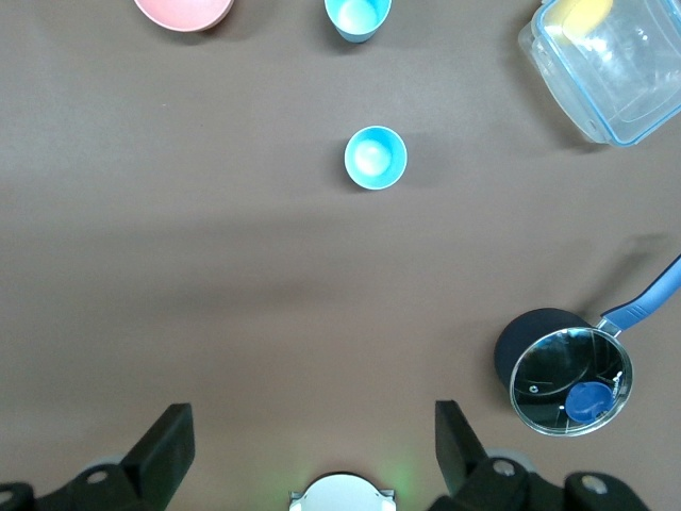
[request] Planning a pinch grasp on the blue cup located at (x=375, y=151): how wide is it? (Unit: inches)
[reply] approx. 3.2 in
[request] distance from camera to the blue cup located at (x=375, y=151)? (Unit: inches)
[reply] approx. 22.1 in
